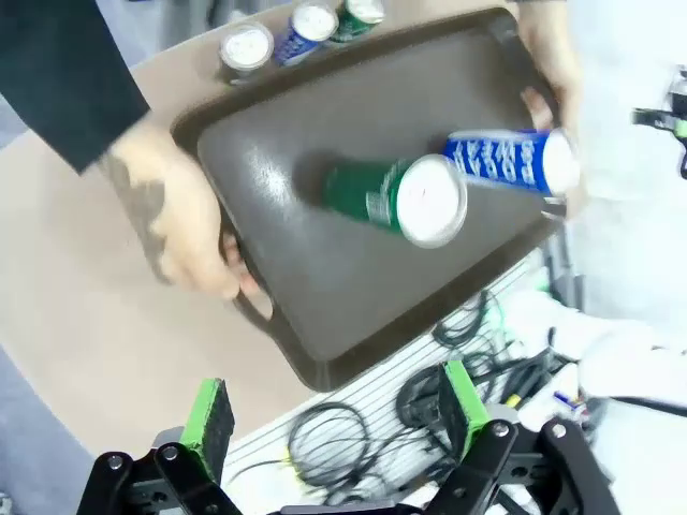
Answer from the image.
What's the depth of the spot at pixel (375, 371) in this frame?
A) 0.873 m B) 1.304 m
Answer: A
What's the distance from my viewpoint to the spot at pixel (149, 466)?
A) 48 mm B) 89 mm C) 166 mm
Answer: B
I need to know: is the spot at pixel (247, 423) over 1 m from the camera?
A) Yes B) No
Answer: B
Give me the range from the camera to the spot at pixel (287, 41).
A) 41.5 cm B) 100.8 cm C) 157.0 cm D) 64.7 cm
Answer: A
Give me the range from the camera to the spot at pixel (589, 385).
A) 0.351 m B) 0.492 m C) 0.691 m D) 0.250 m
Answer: C
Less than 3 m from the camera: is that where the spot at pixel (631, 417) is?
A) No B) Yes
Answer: B
